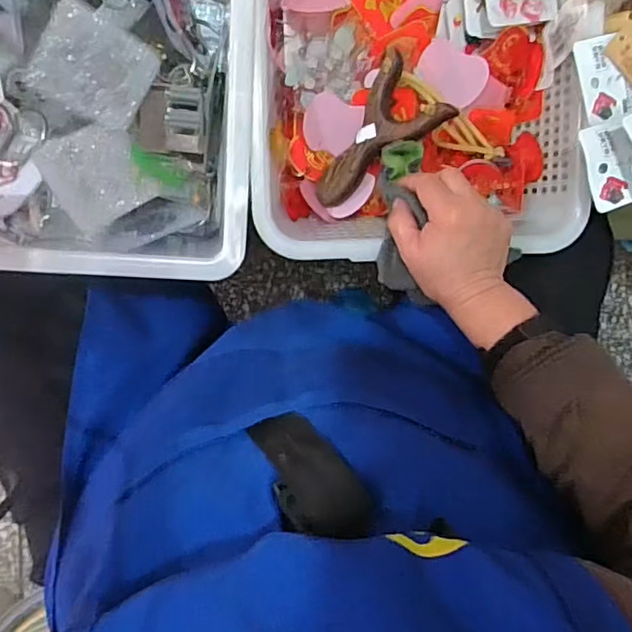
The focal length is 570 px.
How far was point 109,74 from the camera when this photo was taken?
1.465ft

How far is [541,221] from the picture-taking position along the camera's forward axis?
0.527 m

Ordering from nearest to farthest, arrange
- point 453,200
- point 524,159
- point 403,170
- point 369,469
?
point 369,469, point 453,200, point 403,170, point 524,159

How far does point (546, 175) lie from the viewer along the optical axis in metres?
0.529

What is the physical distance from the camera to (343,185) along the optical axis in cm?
52.3

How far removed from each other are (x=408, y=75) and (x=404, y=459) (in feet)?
1.141

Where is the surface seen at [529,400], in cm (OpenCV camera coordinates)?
(14.6, 5.7, 39.8)

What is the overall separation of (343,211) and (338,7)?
0.181 m

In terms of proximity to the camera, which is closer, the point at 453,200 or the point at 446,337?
the point at 453,200

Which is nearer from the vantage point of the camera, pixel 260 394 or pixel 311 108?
pixel 260 394

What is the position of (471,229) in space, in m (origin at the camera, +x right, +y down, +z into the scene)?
(0.119, -0.067, 0.431)

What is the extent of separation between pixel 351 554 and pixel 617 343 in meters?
1.044

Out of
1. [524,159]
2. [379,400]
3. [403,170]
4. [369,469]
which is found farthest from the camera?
[524,159]

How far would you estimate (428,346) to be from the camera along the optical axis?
1.668 feet

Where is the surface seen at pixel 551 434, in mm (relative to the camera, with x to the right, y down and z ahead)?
(155, 76, 384)

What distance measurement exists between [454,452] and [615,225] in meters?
1.197

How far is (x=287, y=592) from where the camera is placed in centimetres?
21.6

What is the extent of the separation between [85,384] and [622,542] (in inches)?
15.63

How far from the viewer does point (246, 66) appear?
17.30 inches

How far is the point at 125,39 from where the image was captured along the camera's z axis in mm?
443

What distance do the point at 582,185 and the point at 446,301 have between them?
6.59 inches

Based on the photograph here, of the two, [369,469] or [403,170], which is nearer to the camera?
[369,469]

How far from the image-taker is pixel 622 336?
1.111 m
